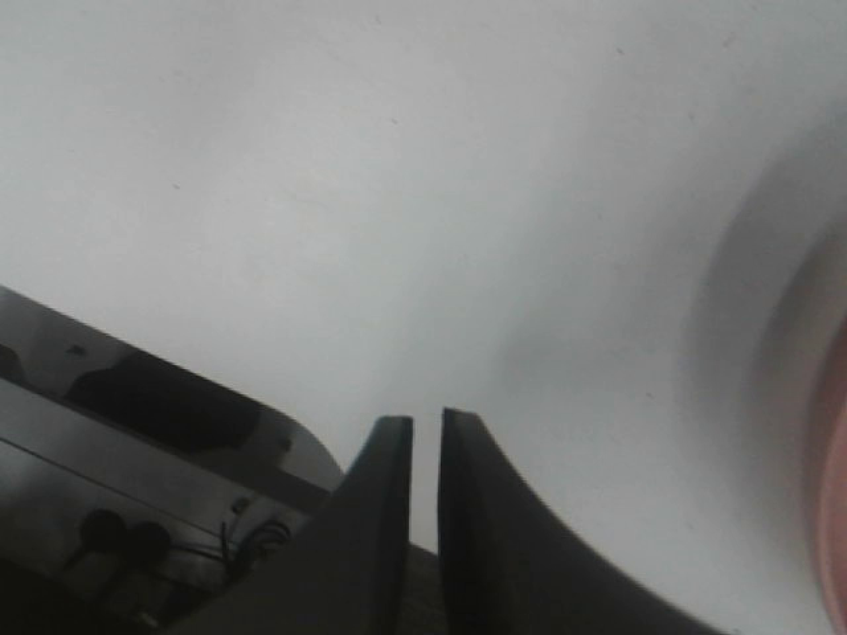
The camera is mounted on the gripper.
Left of the end effector or right of it, where's the plate at (834, 528)?
right
If I'm looking through this camera, how far away is the plate at (834, 528)? Roughly is fine. Don't use digits.
eight inches
Which way, up or down in its own camera frame, should the end effector shift to point directly at the plate at (834, 528)?
down
